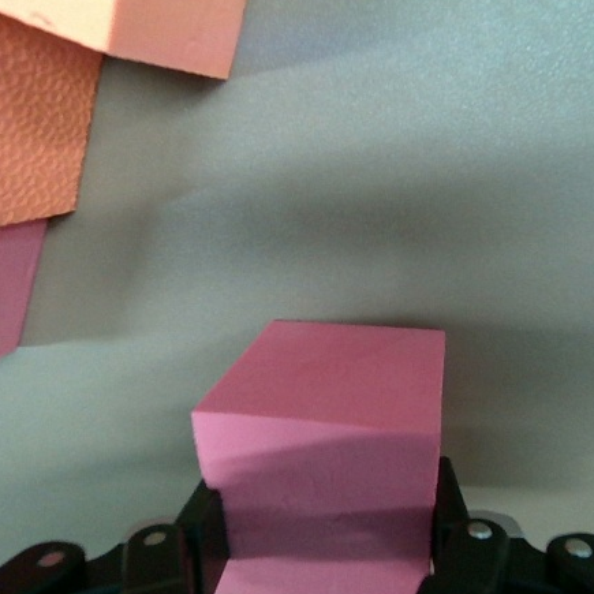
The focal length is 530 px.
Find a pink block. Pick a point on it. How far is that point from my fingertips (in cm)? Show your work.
Where the fingertips would meet: pixel (331, 481), depth: about 16.4 cm
Pink block: pixel (316, 433), depth: about 12.2 cm
Ahead = object depth - fingertip depth = 12.2 - 16.4 = -4.2 cm
Right of the fingertips: about -0.1 cm
Down from the fingertips: about -2.6 cm
Straight-line distance = sqrt(ahead^2 + right^2 + down^2) = sqrt((-4.2)^2 + (-0.1)^2 + (-2.6)^2) = 4.9 cm
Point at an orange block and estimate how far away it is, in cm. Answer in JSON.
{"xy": [10, 88], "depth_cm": 14.1}
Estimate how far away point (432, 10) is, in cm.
14.3
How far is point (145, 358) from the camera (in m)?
0.193
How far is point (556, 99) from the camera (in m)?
0.144
